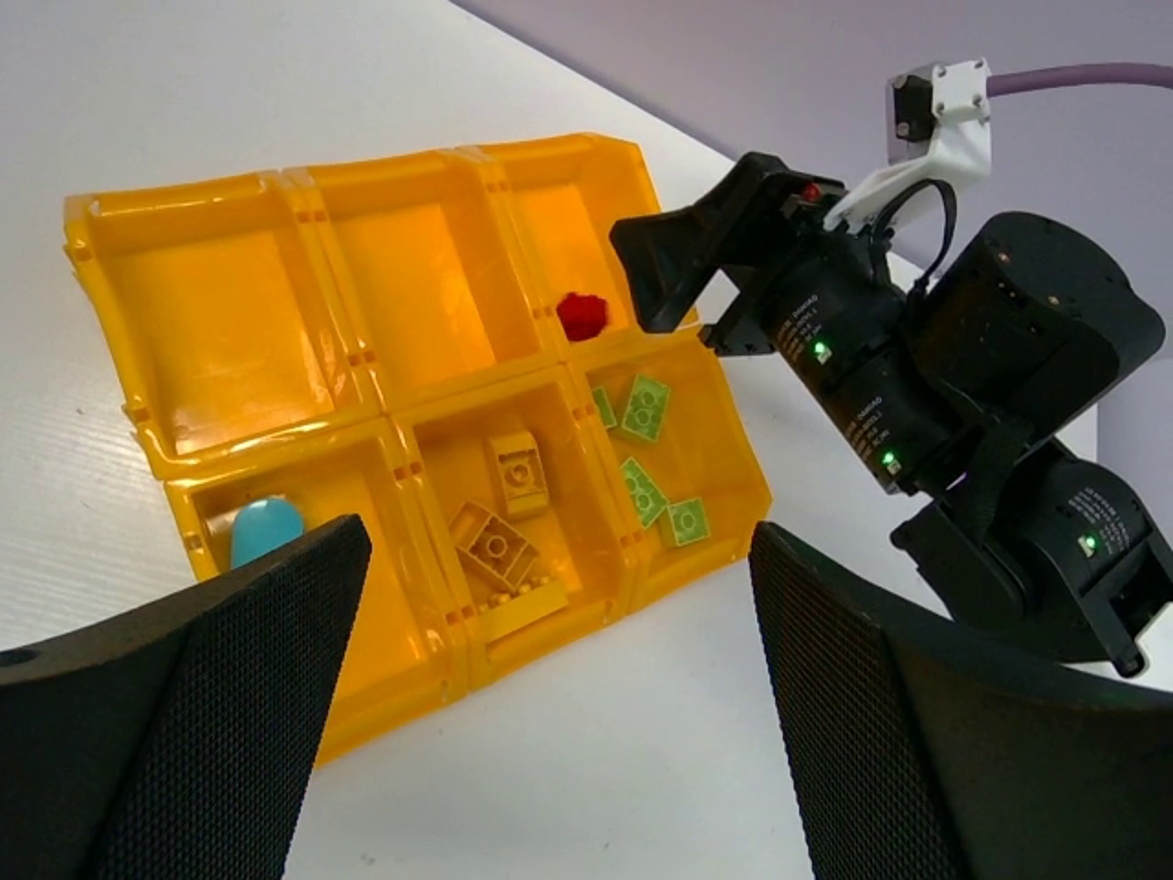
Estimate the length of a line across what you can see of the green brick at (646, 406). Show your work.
Physical size ≈ 4.7 cm
Endpoints: (637, 438), (654, 379)
Size in pixels = √((654 − 637)² + (438 − 379)²) = 61 px
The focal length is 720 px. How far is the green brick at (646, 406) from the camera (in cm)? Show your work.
Depth = focal length × physical size ÷ size in pixels = 720 × 4.7 ÷ 61 = 55.5 cm
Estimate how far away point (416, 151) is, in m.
0.53
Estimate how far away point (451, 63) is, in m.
0.56
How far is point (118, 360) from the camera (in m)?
0.37
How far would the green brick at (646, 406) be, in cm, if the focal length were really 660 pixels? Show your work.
Depth = focal length × physical size ÷ size in pixels = 660 × 4.7 ÷ 61 = 50.9 cm
